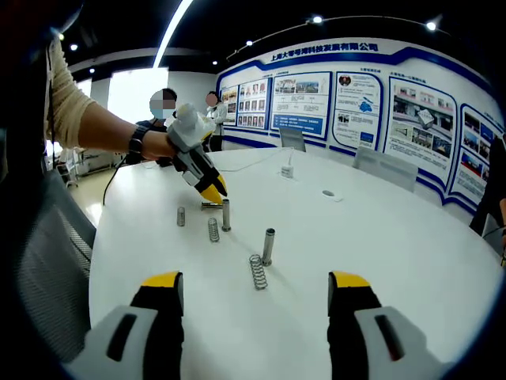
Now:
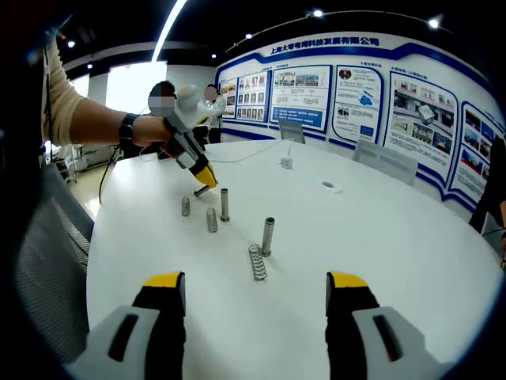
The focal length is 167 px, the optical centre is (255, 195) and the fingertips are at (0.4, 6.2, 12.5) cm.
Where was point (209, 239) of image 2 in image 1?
[211, 249]
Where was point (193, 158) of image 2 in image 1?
[196, 177]
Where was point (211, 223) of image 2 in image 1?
[212, 233]
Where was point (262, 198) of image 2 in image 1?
[263, 207]
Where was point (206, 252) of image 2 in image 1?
[208, 261]
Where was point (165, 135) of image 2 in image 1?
[169, 151]
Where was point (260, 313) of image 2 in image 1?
[260, 321]
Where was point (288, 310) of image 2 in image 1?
[289, 318]
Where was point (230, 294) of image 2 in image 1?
[231, 303]
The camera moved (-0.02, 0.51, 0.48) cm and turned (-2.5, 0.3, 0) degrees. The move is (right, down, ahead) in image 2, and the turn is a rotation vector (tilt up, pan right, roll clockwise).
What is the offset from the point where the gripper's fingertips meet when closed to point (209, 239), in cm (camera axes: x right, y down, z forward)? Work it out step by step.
In image 1: (211, 249)
Lens distortion: small
With the camera's turn undone = (211, 249) rotated by (2.5, -0.3, 0) degrees = (211, 241)
Disparity in x = 211 - 209 = 2 px, too small to triangulate
Depth ≈ 23.7 cm
Right of the camera ≈ -6.9 cm
Down from the camera ≈ 6.5 cm
From the fingertips = (right, down, depth) - fingertips = (-6.9, 6.5, 23.7) - (0.4, 6.2, 12.5) = (-7.3, 0.3, 11.2) cm
If I closed now, would that point be between the fingertips? no
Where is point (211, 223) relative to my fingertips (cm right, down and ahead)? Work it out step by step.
In image 1: (212, 233)
Lens distortion: small
With the camera's turn undone = (212, 233) rotated by (2.5, -0.3, 0) degrees = (211, 225)
Disparity in y = 225 - 223 = 2 px, too small to triangulate
Depth ≈ 26.2 cm
Right of the camera ≈ -7.2 cm
Down from the camera ≈ 4.5 cm
From the fingertips = (right, down, depth) - fingertips = (-7.2, 4.5, 26.2) - (0.4, 6.2, 12.5) = (-7.6, -1.7, 13.7) cm
If I closed now, would that point be between the fingertips? no
